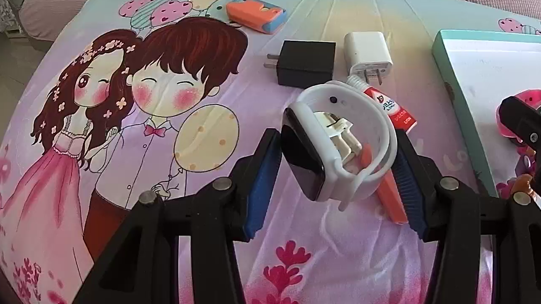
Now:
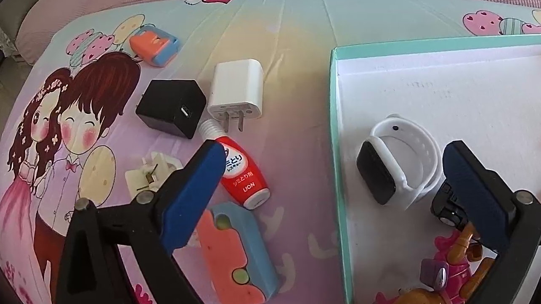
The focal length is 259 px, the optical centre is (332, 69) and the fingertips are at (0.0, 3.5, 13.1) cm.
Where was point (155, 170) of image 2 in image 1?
[333, 112]
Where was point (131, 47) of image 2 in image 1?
[229, 13]
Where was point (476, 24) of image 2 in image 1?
[507, 27]
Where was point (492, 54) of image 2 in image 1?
[522, 46]
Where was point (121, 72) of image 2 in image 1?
[219, 35]
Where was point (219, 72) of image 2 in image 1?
[355, 38]
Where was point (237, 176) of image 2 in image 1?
[396, 114]
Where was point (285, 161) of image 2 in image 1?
[416, 106]
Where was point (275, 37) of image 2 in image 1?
[379, 19]
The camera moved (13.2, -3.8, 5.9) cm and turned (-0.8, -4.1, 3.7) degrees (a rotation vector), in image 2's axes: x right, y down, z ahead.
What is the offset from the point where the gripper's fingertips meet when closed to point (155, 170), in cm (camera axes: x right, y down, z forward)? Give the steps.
Match in image 1: (333, 112)
Lens distortion: too large to triangulate
Depth ≈ 12.5 cm
Right of the camera ≈ -11.1 cm
Down from the camera ≈ 6.3 cm
From the fingertips = (right, down, depth) − fingertips = (-11.1, 6.3, 12.5) − (0.0, 3.5, 13.1) = (-11.1, 2.8, -0.6) cm
Is that point where the fingertips would close? no
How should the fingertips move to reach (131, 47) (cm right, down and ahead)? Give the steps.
Match in image 1: (229, 13)
Lens distortion: too large to triangulate
Depth ≈ 24.0 cm
Right of the camera ≈ -23.9 cm
Down from the camera ≈ -2.6 cm
From the fingertips = (right, down, depth) − fingertips = (-23.9, -2.6, 24.0) − (0.0, 3.5, 13.1) = (-23.9, -6.1, 10.9) cm
Is that point where the fingertips would close? no
